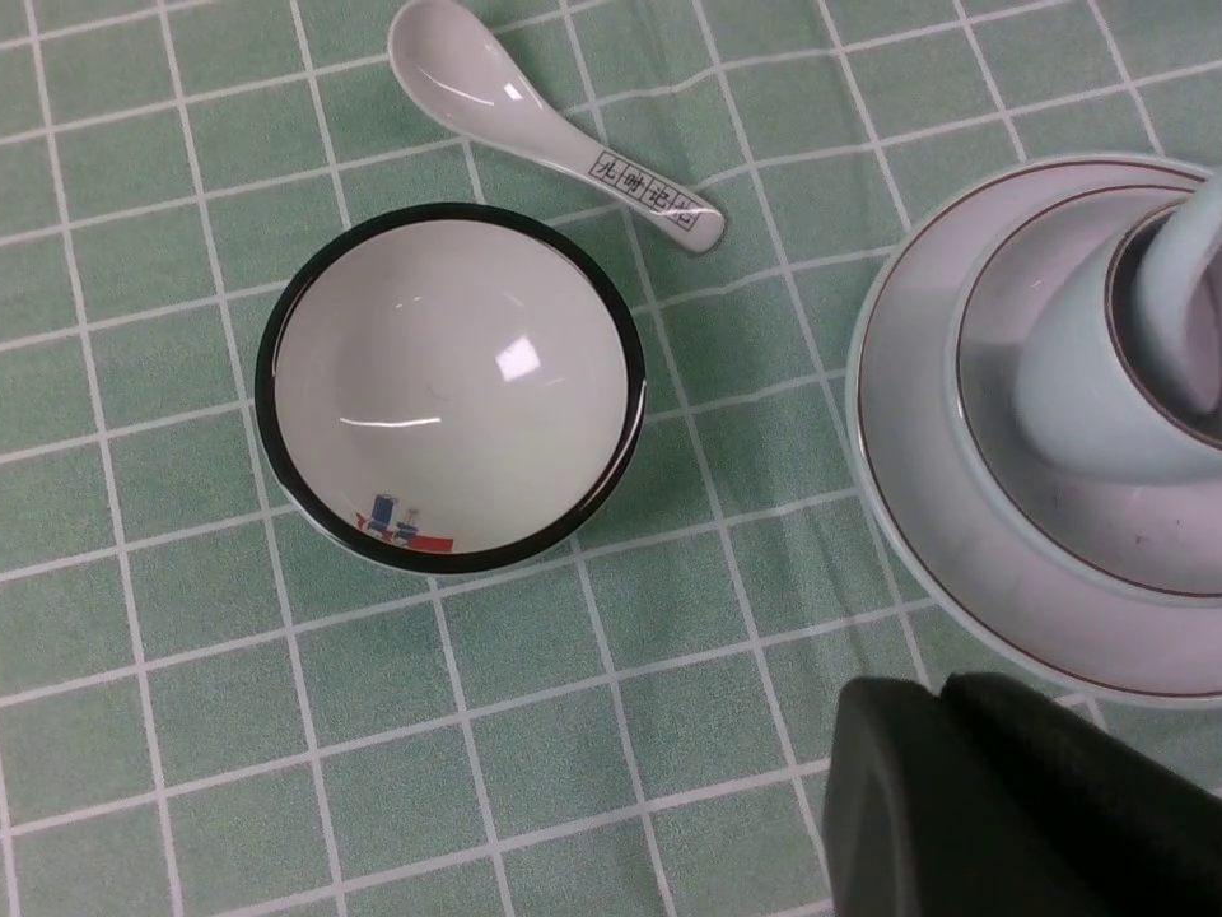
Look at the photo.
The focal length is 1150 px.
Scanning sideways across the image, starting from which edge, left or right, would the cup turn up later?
Left
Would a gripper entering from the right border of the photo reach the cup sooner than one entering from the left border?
Yes
